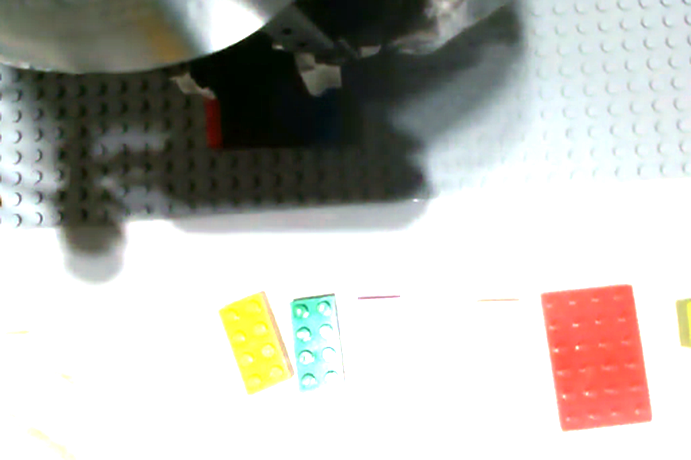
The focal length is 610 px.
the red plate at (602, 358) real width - 3 cm
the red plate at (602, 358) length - 5 cm
